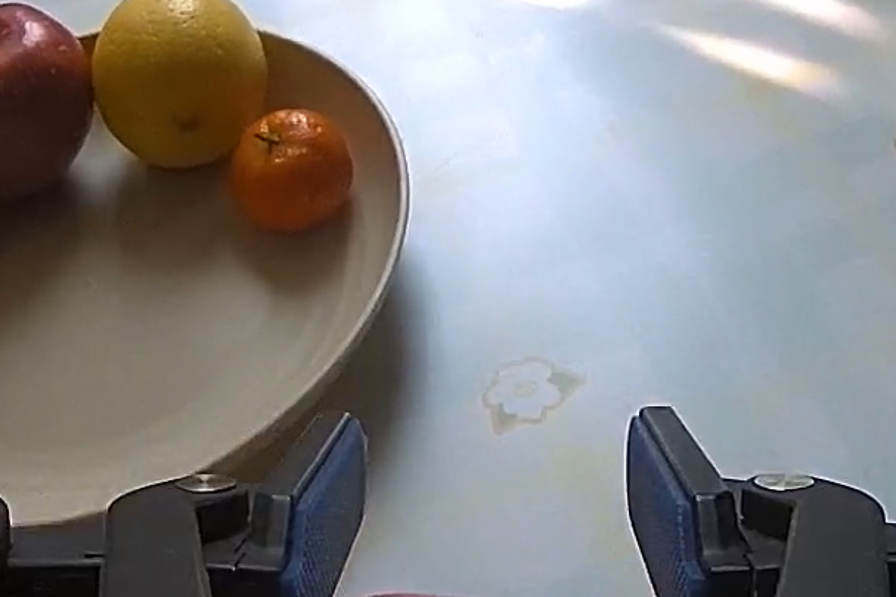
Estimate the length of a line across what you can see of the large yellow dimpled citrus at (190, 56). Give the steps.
Real size ≈ 5.5 cm
Edges: (123, 144), (232, 3)
Apparent size = √((232 − 123)² + (144 − 3)²) = 178 px
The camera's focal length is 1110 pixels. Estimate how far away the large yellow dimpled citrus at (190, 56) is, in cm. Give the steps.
Distance from the camera = focal length × real size / apparent size = 1110 × 5.5 / 178 = 34.3 cm
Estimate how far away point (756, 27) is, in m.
0.386
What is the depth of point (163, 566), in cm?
8.3
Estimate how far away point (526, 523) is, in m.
0.251
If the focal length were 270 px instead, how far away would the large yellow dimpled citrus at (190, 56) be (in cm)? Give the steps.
Distance from the camera = focal length × real size / apparent size = 270 × 5.5 / 178 = 8.3 cm
